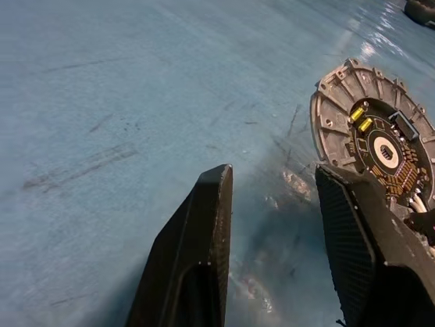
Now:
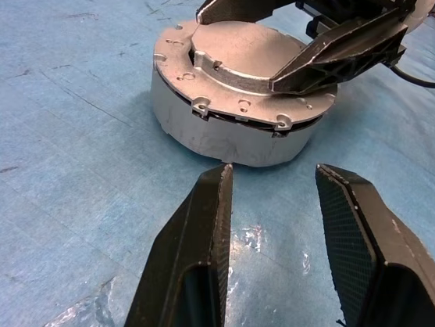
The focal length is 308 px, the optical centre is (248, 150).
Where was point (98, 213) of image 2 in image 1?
out of view
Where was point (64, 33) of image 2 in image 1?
hidden
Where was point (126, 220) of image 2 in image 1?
out of view
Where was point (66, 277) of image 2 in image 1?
out of view
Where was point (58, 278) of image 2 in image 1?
out of view
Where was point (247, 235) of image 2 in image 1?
out of view
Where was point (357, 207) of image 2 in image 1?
on the gripper
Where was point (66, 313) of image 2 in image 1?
out of view
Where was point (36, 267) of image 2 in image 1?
out of view
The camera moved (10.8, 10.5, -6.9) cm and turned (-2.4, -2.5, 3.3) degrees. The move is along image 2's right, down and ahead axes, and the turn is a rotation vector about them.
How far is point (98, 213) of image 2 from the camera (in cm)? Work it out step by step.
Match in image 1: out of view, so can't triangulate
Depth ≈ 11.8 cm
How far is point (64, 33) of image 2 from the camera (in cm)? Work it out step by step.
Match in image 1: hidden, so can't triangulate
Depth ≈ 19.2 cm
